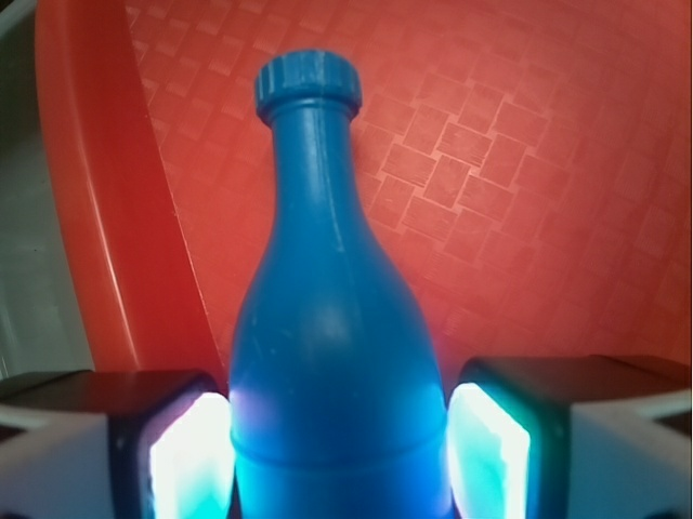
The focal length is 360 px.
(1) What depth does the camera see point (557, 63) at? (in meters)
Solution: Somewhere near 0.099 m.
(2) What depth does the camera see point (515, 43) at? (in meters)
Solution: Somewhere near 0.101 m.
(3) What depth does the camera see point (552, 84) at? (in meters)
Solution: Somewhere near 0.099 m.
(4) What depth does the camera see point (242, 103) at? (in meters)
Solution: Somewhere near 0.111 m.
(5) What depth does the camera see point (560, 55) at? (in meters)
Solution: Somewhere near 0.099 m.
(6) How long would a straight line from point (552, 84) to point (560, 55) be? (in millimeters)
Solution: That's roughly 10 mm.
